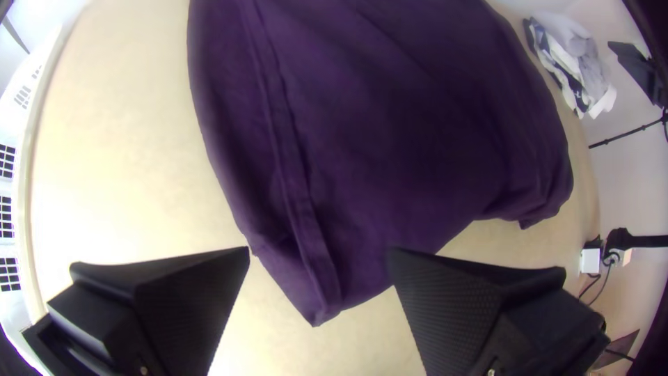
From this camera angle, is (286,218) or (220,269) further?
(286,218)

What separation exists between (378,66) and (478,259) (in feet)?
0.68

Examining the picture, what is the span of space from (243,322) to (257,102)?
0.535ft

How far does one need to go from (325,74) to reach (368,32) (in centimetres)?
5.7

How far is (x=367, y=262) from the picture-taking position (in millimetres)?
152

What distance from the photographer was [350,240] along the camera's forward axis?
15.3 cm

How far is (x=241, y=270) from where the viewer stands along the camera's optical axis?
99mm

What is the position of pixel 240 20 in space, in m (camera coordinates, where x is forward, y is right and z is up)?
(0.159, -0.065, 0.147)

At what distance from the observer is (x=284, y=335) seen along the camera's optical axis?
16.1 cm

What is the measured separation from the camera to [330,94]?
6.18 inches

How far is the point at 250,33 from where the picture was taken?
0.16 m

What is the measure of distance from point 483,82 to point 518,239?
0.19 m

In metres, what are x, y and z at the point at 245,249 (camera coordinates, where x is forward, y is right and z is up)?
(0.104, -0.033, -0.026)

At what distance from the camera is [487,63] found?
17.8 cm

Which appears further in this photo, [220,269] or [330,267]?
[330,267]

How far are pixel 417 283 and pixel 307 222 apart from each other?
0.08m

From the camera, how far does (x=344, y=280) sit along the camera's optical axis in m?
0.15

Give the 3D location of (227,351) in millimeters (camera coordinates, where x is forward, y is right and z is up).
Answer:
(151, -71, -127)

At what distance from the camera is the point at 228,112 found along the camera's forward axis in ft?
0.51

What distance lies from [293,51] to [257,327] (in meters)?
0.21

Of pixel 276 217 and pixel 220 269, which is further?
pixel 276 217
